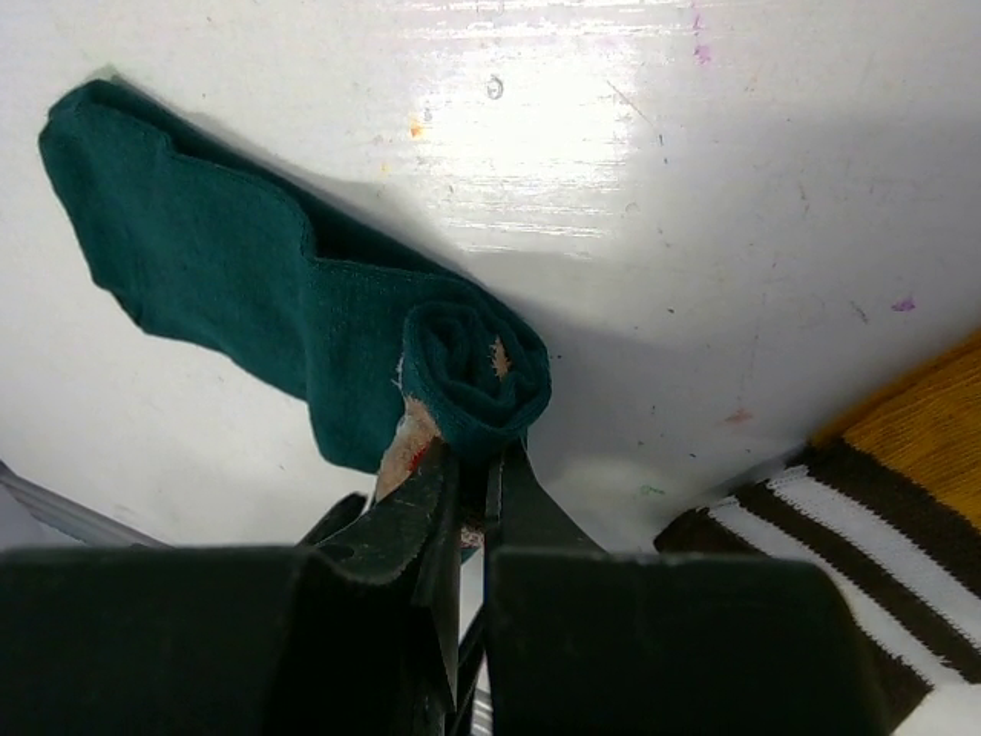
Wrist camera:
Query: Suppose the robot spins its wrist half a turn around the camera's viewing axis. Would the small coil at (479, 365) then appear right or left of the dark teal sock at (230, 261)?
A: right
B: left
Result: B
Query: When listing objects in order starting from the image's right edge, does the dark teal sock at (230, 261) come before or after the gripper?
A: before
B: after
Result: B
